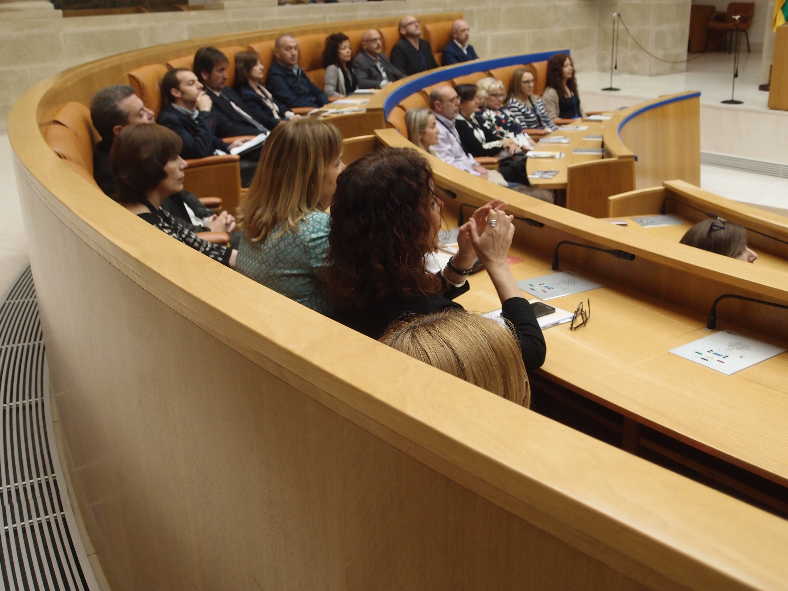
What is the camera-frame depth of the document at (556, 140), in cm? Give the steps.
Opposite edges: (539, 139), (569, 139)
Actual span across the line of sight ≈ 25.2 cm
Span in the image = 569 − 539 = 30 px
Focal length ≈ 860 px
Distance from the camera = focal length × actual span / span in the image = 860 × 25.2 / 30 = 722.4 cm
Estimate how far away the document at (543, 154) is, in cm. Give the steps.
Opposite edges: (526, 154), (564, 154)
Actual span across the line of sight ≈ 28.3 cm
Span in the image = 564 − 526 = 38 px
Distance from the camera = focal length × actual span / span in the image = 860 × 28.3 / 38 = 640.5 cm
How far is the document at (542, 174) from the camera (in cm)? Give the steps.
Opposite edges: (529, 174), (558, 174)
Actual span across the line of sight ≈ 19.1 cm
Span in the image = 558 − 529 = 29 px
Distance from the camera = focal length × actual span / span in the image = 860 × 19.1 / 29 = 566.4 cm
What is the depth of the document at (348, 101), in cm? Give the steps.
Opposite edges: (332, 101), (368, 102)
Actual span across the line of sight ≈ 31.3 cm
Span in the image = √((368 − 332)² + (102 − 101)²) = 36 px
Distance from the camera = focal length × actual span / span in the image = 860 × 31.3 / 36 = 747.7 cm
